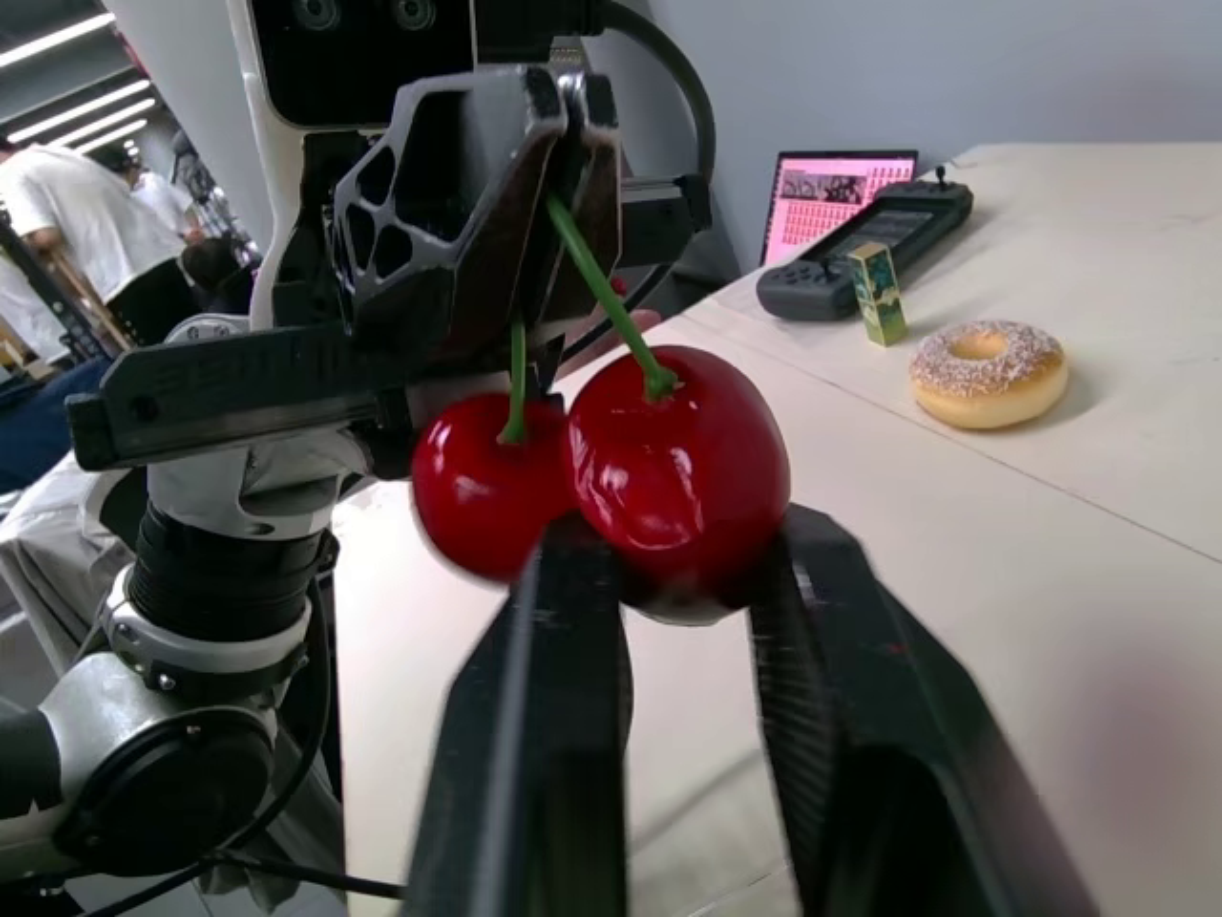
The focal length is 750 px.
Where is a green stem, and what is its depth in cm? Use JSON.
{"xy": [659, 381], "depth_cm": 8.2}
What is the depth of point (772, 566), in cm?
7.9
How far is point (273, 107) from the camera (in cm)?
14.0
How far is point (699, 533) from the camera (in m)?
0.076
